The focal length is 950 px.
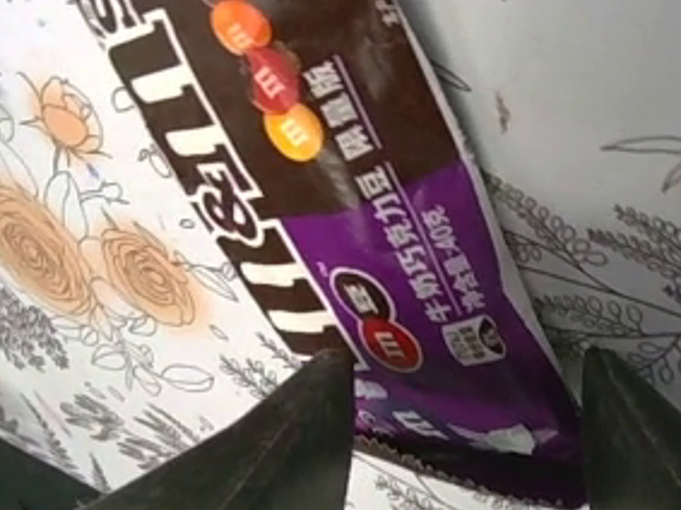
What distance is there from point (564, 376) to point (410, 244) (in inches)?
1.51

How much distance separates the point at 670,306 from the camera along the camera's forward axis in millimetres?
131

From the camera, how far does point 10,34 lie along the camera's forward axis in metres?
0.191

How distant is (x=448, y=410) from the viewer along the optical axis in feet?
0.497

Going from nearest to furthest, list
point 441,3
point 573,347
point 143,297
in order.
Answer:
point 441,3
point 573,347
point 143,297

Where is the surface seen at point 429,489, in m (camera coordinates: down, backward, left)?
(0.050, -0.200, -0.019)

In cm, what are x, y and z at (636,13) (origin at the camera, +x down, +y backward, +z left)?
(-2.9, -10.8, -3.5)

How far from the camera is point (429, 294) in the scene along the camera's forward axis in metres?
0.139

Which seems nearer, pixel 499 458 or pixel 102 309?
pixel 499 458

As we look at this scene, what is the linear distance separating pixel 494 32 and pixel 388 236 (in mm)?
32

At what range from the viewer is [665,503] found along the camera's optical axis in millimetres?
84

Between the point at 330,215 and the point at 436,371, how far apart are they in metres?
0.030

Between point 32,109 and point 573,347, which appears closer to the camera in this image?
point 573,347

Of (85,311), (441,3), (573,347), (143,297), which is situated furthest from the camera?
(85,311)

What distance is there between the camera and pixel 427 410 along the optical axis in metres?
0.154

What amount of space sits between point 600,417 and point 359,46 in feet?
0.188

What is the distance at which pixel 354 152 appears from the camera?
13.0 cm

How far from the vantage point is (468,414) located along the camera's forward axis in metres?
0.150

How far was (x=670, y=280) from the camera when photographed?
12.8 centimetres

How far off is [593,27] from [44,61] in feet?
0.383

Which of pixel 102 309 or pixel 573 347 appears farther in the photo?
pixel 102 309

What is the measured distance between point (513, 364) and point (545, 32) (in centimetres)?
5.1

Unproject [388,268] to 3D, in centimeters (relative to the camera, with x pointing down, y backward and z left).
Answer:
(0.2, -13.8, -0.7)
